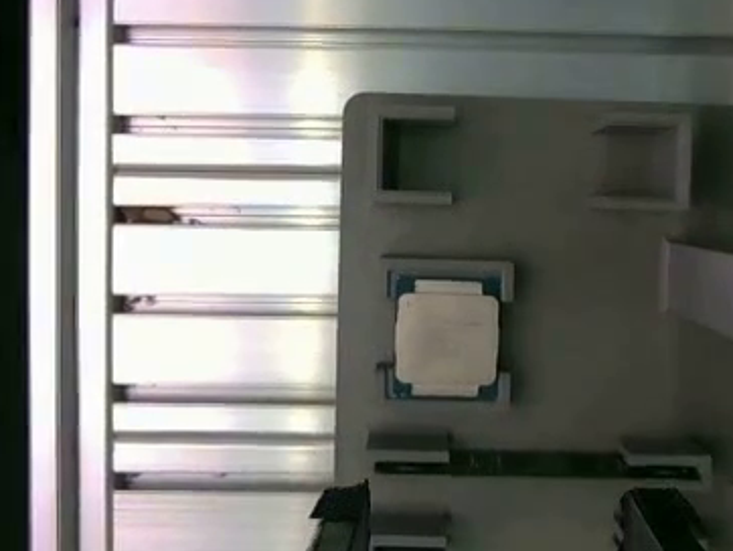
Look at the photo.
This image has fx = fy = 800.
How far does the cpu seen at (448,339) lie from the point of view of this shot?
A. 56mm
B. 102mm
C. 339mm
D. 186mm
C
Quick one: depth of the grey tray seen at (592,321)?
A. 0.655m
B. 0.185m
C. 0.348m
C
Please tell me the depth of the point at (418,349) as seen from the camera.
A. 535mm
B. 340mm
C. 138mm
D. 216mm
B
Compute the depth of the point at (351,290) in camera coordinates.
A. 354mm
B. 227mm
A
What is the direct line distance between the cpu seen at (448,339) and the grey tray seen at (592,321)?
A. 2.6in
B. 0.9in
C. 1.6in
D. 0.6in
A
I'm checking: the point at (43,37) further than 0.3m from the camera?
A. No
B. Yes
B
